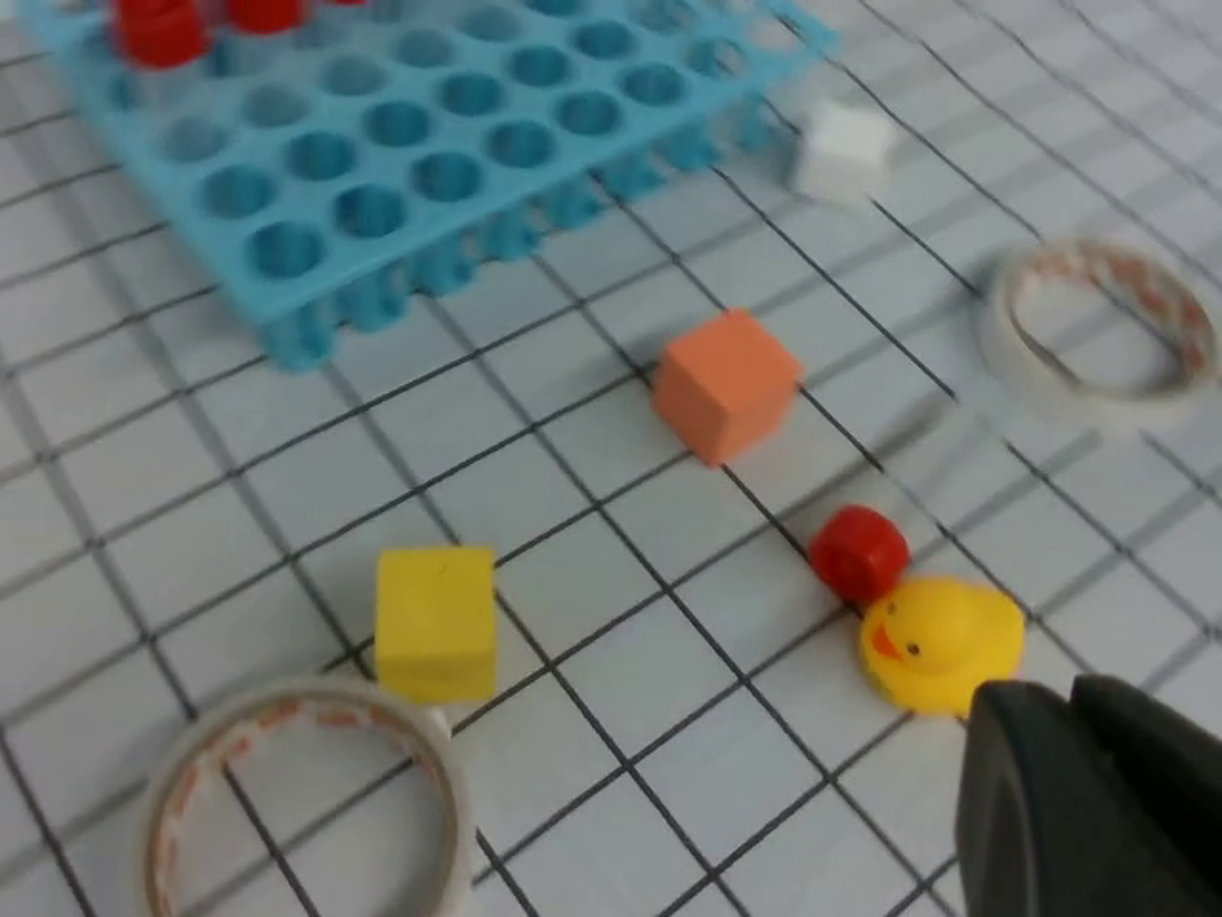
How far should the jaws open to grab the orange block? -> The orange block: about 4.8cm.
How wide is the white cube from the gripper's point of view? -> The white cube: about 3.7cm.
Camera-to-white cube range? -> Looks like 48.8cm.
